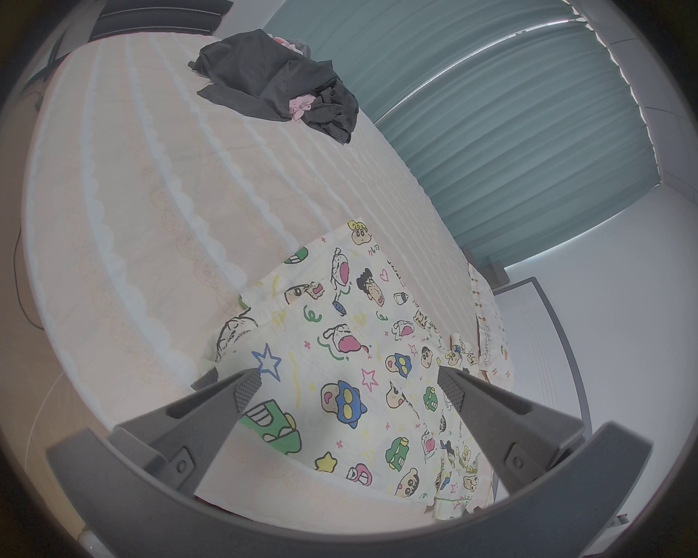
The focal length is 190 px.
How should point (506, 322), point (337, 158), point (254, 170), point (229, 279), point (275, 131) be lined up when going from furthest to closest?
point (506, 322) > point (337, 158) > point (275, 131) > point (254, 170) > point (229, 279)

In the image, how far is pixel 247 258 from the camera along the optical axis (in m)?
0.162

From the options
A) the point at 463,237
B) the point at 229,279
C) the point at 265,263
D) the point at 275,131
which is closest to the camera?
the point at 229,279

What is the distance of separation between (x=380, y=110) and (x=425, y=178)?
63.6 centimetres

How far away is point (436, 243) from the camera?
27.94 inches

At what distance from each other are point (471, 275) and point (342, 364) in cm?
114.5

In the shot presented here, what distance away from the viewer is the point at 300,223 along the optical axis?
0.746 feet

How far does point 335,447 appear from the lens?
5.03 inches

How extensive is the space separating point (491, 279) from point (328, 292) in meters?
1.669

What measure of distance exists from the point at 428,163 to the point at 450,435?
1.596m

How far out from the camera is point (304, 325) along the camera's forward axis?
0.171m

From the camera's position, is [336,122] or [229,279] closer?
[229,279]

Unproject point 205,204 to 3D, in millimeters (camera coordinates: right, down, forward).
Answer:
(-136, -71, 147)

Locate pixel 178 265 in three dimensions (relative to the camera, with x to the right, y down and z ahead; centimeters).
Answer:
(-13.2, -1.1, 11.5)

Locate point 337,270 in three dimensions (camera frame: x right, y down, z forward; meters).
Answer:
(-0.013, -0.011, 0.240)

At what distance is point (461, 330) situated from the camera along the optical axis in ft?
1.802

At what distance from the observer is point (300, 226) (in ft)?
0.741

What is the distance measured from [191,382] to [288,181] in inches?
10.23

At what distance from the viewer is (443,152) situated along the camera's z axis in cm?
114.9

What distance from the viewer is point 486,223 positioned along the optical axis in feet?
4.352

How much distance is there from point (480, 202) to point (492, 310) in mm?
944

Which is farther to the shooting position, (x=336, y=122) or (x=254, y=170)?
(x=336, y=122)

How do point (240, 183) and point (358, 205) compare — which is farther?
point (358, 205)
